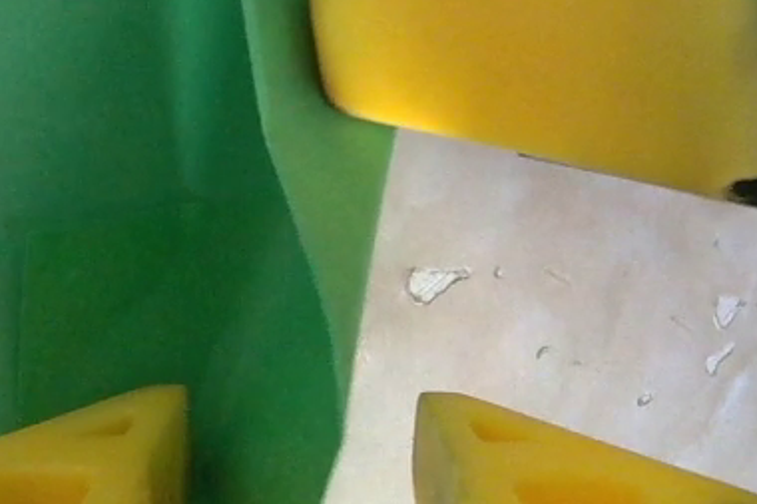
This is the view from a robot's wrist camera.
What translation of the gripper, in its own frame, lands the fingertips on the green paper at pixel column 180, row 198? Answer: 16 millimetres left, 23 millimetres up and 16 millimetres forward
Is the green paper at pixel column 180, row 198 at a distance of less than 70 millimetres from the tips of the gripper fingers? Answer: yes
